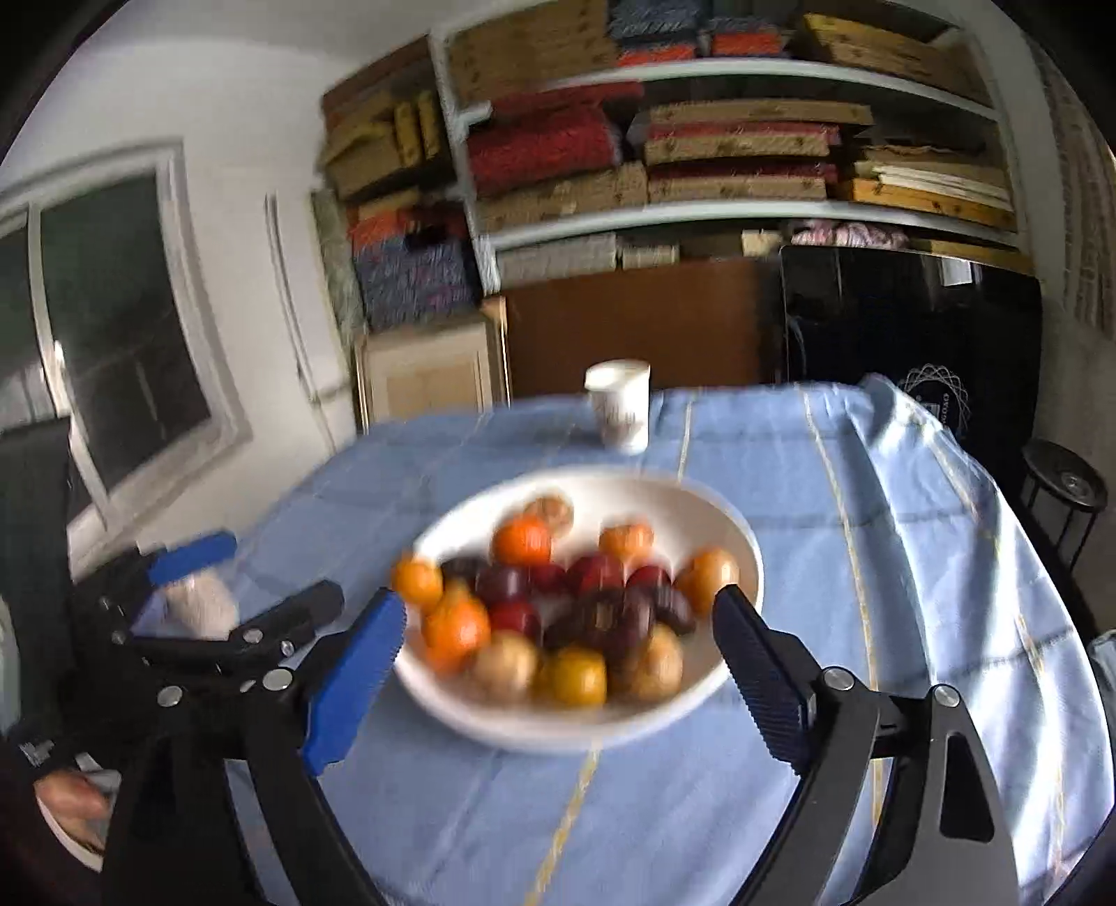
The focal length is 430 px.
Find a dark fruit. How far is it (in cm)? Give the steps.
Pixel: (501, 583)
Opposite edges: (476, 590), (527, 575)
Apparent span = sqrt((527 - 476)^2 + (590 - 575)^2) = 53 px
Real span: about 3.5 cm
Depth = focal length * real span / apparent span = 430 * 3.5 / 53 = 28.4 cm
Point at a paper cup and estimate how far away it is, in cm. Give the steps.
Pixel: (618, 385)
Opposite edges: (593, 406), (649, 408)
Apparent span = sqrt((649 - 593)^2 + (408 - 406)^2) = 56 px
Real span: about 6.3 cm
Depth = focal length * real span / apparent span = 430 * 6.3 / 56 = 48.4 cm
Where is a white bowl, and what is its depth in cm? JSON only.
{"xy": [688, 517], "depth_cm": 32.8}
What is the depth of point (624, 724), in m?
0.178
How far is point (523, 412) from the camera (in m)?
0.639
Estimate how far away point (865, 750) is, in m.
0.047
